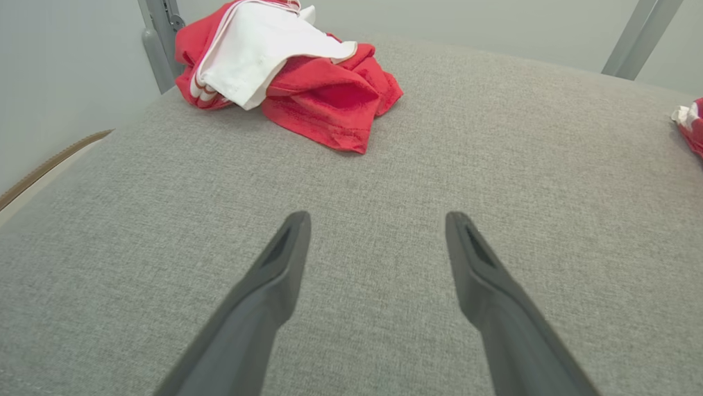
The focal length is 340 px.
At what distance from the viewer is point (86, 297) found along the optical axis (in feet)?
0.568

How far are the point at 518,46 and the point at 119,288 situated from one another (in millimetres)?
780

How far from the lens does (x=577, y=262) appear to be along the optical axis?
0.616 ft

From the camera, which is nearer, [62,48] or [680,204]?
[680,204]

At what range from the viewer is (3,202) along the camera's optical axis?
465 mm

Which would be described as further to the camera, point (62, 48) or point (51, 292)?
point (62, 48)

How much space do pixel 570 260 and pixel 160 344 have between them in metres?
0.221

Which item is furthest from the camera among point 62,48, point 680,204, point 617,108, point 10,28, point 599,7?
point 599,7

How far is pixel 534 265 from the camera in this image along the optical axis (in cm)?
18.7

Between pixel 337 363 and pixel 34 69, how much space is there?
0.626 metres

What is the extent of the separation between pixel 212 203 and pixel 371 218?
0.321ft

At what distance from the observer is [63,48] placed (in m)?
0.535

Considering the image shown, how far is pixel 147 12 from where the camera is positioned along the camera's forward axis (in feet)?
2.282

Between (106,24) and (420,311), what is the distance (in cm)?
73.9

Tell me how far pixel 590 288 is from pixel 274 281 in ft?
0.596

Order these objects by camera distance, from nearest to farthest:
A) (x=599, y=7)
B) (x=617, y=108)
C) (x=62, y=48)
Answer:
1. (x=617, y=108)
2. (x=62, y=48)
3. (x=599, y=7)

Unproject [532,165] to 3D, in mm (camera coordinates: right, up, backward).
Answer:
(133, 24, -242)

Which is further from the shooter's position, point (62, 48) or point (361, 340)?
point (62, 48)

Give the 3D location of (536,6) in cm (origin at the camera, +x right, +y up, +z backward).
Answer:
(35.8, 37.0, -63.4)

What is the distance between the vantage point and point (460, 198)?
218 mm

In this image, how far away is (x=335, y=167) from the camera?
235 mm

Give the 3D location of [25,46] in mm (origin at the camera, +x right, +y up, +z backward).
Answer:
(-460, 214, -475)

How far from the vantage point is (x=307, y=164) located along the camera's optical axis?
23.6cm
